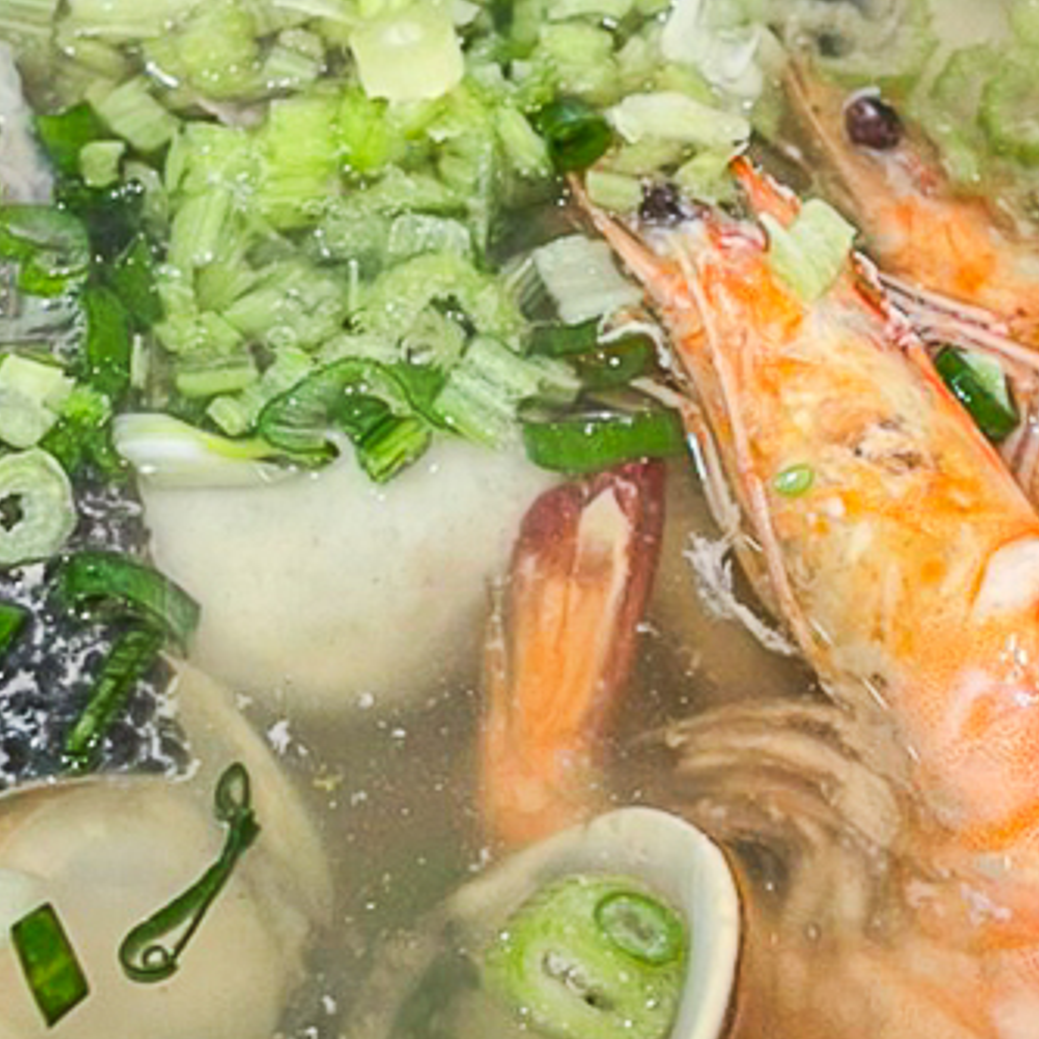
Q: Say the depth of the scallion ring at (x=194, y=900). Use inches.
A: around 10.0 inches
Q: What depth does the camera see the spot at (x=1037, y=779) at? Use inches.
A: around 10.1 inches
Q: What's the as-the-crow-flies distance from the spot at (x=726, y=325) to the scallion ring at (x=194, y=900)? Use inches.
A: around 2.5 inches
